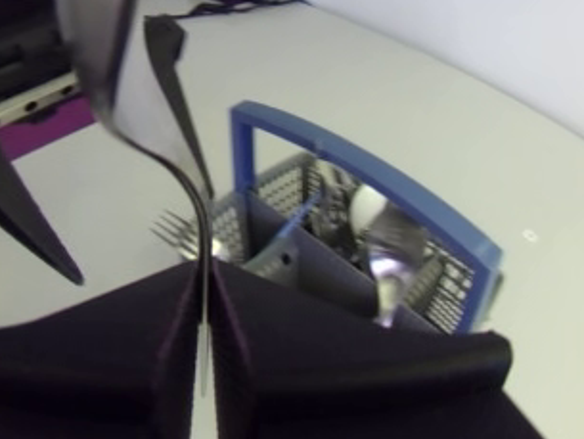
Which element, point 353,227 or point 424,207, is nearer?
point 424,207

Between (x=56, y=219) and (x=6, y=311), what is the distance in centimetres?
15.0

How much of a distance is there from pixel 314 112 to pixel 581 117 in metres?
0.459

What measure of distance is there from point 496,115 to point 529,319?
36.7 cm

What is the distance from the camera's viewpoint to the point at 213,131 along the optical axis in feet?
2.088

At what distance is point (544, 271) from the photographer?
1.446 ft

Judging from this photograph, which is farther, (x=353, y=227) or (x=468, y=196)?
(x=468, y=196)

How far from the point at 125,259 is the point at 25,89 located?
0.337m

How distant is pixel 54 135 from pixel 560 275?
766 millimetres

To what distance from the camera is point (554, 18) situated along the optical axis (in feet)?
1.793

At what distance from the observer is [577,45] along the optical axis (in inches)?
21.20

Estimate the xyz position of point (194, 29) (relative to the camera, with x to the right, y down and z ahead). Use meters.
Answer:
(-0.218, -0.437, 0.919)

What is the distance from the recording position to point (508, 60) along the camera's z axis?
0.661 m

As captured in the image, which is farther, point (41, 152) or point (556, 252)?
point (41, 152)

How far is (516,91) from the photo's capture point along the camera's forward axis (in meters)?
0.681

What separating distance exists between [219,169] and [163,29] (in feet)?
1.211

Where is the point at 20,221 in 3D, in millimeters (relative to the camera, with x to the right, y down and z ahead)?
(-97, 3, 136)

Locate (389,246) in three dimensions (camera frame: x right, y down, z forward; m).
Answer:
(0.064, 0.018, 0.280)

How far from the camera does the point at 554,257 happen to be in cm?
45.2

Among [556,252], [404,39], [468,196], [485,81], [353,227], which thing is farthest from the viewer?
[404,39]

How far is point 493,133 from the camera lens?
2.010ft

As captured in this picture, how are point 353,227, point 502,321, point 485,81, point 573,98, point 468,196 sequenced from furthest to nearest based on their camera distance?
point 485,81 → point 573,98 → point 468,196 → point 502,321 → point 353,227

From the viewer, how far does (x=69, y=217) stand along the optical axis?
1.695ft
